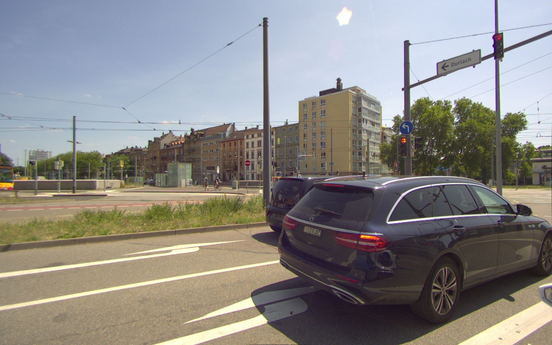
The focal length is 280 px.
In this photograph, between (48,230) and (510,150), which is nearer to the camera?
(48,230)

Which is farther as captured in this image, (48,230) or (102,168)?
(102,168)

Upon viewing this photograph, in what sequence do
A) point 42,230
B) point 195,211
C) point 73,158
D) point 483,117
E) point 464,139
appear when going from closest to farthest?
point 42,230, point 195,211, point 73,158, point 464,139, point 483,117

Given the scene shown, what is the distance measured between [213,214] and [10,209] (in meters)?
10.1

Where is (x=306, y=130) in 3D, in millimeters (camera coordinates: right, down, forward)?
(7878, -11610, 78039)

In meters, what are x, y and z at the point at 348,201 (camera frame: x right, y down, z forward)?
(0.76, 0.28, 3.04)

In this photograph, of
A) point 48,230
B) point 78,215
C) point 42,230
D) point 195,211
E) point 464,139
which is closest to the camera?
point 42,230

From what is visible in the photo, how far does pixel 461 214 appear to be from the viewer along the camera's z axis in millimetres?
3371

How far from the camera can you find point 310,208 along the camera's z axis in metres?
3.14

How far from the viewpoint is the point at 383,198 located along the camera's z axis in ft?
9.69

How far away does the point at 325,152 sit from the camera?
243 feet

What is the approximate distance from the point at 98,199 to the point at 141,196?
11.8ft

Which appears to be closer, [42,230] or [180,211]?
[42,230]

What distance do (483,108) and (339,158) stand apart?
3868cm

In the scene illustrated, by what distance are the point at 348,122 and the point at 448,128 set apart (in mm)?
21843

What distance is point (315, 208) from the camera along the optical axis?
3119mm

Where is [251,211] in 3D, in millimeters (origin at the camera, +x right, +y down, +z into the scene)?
(-963, 1298, 10387)

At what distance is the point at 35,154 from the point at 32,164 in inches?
38.3

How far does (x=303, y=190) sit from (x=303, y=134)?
77060mm

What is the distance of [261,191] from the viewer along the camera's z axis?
1053cm

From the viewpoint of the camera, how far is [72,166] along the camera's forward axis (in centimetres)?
2708

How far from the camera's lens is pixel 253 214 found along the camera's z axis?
8.66 meters

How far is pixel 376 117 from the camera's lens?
79812 mm
